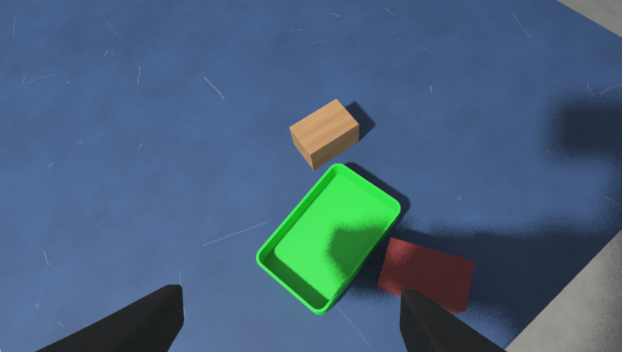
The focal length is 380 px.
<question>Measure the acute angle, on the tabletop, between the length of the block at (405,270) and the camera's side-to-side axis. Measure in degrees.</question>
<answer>19</answer>
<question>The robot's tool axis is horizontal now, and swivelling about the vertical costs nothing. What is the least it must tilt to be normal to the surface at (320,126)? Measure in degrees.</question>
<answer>90</answer>
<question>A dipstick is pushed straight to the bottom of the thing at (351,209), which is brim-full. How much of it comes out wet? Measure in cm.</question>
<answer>1.5</answer>
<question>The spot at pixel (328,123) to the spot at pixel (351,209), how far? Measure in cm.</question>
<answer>6.3</answer>
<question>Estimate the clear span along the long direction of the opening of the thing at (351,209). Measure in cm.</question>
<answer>8.5</answer>
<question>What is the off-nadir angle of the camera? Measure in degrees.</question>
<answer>25</answer>
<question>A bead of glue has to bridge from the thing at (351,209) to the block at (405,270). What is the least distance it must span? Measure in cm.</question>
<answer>0.5</answer>
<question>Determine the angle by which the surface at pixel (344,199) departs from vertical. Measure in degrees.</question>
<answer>90</answer>
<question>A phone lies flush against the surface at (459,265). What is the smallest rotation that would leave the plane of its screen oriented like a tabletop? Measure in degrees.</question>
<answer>0</answer>
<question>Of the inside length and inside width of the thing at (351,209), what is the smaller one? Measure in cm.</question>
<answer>5.3</answer>
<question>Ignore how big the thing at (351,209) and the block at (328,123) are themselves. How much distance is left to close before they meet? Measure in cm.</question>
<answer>1.1</answer>
